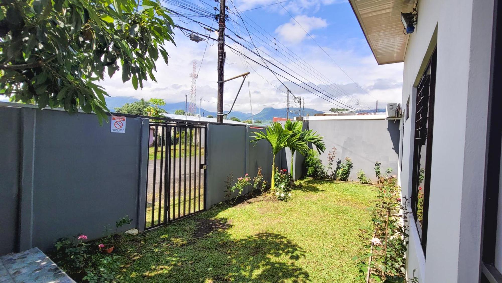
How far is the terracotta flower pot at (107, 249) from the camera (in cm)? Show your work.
Edge pixels: (99, 249), (114, 248)
Physical size ≈ 19.8 cm
Size in the image = √((114 - 99)² + (249 - 248)²) = 15 px
Focal length ≈ 220 px
Depth = focal length · physical size / size in the image = 220 · 19.8 / 15 = 290.4 cm
